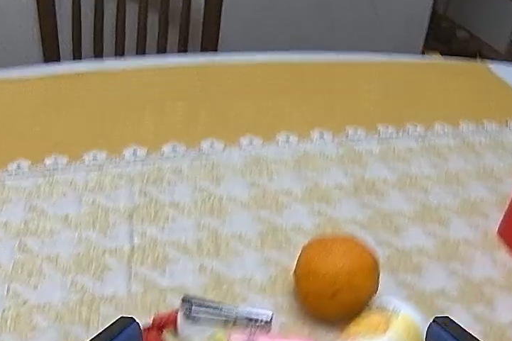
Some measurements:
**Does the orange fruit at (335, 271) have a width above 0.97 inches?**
yes

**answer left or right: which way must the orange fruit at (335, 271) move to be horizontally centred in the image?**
left

